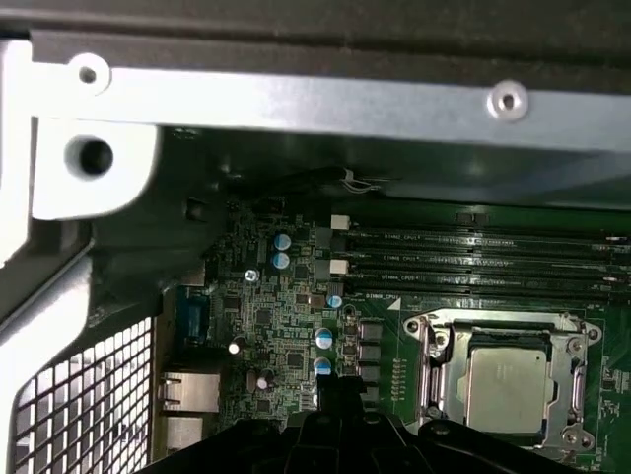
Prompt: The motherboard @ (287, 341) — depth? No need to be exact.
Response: 0.20 meters

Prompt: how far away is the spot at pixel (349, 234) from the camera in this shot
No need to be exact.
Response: 0.19 meters

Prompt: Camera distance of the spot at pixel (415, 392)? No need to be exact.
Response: 0.20 meters

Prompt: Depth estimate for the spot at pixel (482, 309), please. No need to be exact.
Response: 0.20 meters

